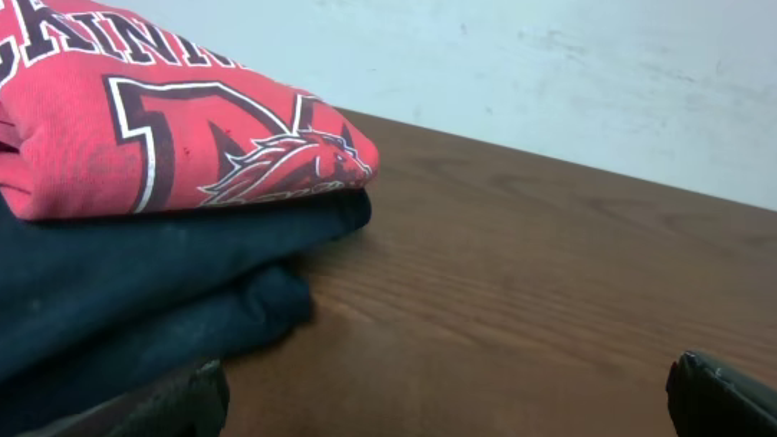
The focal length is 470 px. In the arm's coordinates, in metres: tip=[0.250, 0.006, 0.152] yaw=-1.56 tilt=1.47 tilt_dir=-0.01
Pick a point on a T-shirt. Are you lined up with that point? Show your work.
T-shirt: pixel (145, 112)
Going straight down, the gripper lands: below the image
Gap right in the image ≈ -0.119 m
Gap up in the image ≈ 0.110 m
Image right, in the arm's axes = (cos(yaw), sin(yaw)) = (cos(-1.56), sin(-1.56)) = (0.011, -1.000)
Image up, in the arm's axes = (-sin(yaw), cos(yaw)) = (1.000, 0.011)
Move = gap right * image right + gap up * image up = -0.119 * (0.011, -1.000) + 0.110 * (1.000, 0.011) = (0.109, 0.120) m
Goal = tip + move = (0.250, 0.006) + (0.109, 0.120) = (0.359, 0.126) m
Length of the move = sqrt(0.109^2 + 0.120^2) = 0.162 m
Lined up (within 0.02 m)? 0.162 >= 0.02, so no
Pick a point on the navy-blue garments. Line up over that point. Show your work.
Navy-blue garments: pixel (117, 299)
Going straight down, the gripper lands: below the image
Gap right in the image ≈ -0.118 m
Gap up in the image ≈ 0.075 m
Image right, in the arm's axes = (cos(yaw), sin(yaw)) = (cos(-1.56), sin(-1.56)) = (0.011, -1.000)
Image up, in the arm's axes = (-sin(yaw), cos(yaw)) = (1.000, 0.011)
Move = gap right * image right + gap up * image up = -0.118 * (0.011, -1.000) + 0.075 * (1.000, 0.011) = (0.074, 0.119) m
Goal = tip + move = (0.250, 0.006) + (0.074, 0.119) = (0.324, 0.125) m
Length of the move = sqrt(0.074^2 + 0.119^2) = 0.140 m
Already lined up (within 0.02 m)? 0.140 >= 0.02, so no
